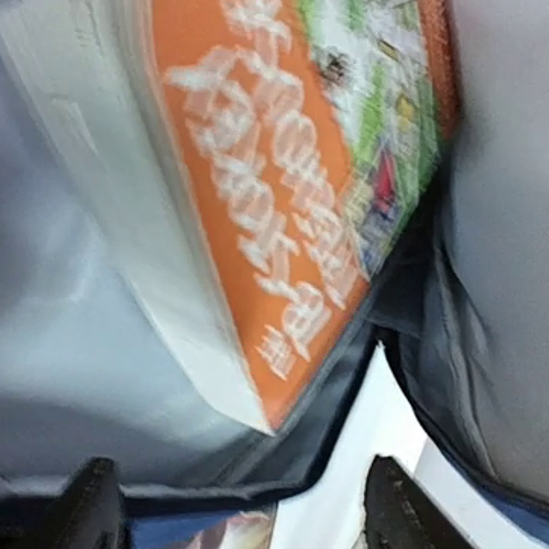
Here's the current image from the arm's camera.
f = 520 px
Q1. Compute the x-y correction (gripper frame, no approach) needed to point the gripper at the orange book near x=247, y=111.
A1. left by 0.001 m; up by 0.061 m

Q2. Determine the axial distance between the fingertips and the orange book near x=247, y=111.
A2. around 0.045 m

